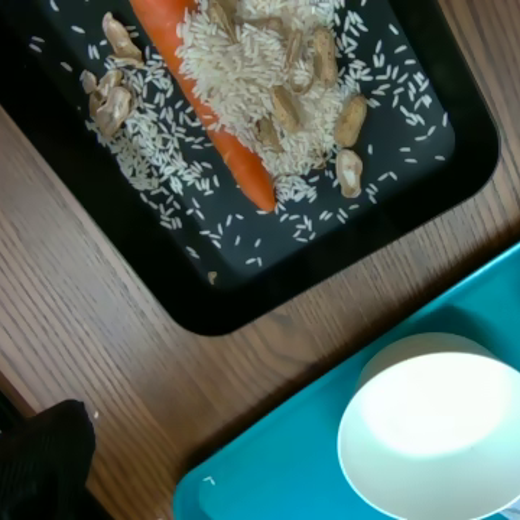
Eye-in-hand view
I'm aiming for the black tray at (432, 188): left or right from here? Right
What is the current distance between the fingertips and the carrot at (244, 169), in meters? Around 0.172 m
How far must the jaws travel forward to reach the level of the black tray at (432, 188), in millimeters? Around 177 mm
